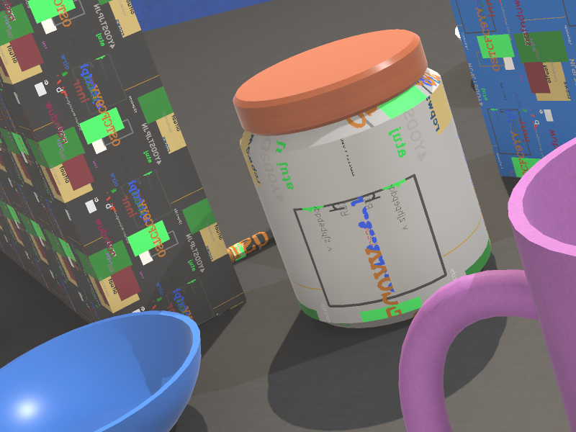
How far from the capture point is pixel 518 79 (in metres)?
0.514

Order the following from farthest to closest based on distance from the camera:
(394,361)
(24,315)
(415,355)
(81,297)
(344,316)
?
1. (24,315)
2. (81,297)
3. (344,316)
4. (394,361)
5. (415,355)

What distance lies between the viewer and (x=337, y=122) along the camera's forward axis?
416mm

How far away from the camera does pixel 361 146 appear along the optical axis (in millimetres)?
414

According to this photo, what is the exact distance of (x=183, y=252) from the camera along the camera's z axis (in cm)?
50.0

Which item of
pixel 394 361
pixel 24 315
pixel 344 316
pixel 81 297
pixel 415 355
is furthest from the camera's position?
pixel 24 315

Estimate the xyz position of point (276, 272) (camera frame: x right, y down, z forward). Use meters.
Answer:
(-0.005, 0.028, 0.539)

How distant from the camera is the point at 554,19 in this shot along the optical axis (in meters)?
0.480

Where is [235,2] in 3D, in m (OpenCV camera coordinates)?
(-0.209, -0.842, 4.312)

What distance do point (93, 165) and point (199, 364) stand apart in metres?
0.111

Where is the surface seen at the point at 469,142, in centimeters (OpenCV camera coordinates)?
(10.3, -4.1, 62.1)

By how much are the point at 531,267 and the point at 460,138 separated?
1.412 ft

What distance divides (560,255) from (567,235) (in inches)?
1.91

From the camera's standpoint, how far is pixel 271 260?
0.556 meters

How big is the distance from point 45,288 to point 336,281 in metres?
0.255

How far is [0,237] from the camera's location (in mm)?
711

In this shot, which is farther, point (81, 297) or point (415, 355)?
point (81, 297)

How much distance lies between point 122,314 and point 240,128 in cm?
35.7

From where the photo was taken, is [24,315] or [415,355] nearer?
[415,355]

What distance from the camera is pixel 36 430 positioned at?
448mm

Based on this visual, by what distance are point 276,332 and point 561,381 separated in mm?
264

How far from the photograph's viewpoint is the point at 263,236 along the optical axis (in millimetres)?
573

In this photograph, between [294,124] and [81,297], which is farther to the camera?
[81,297]
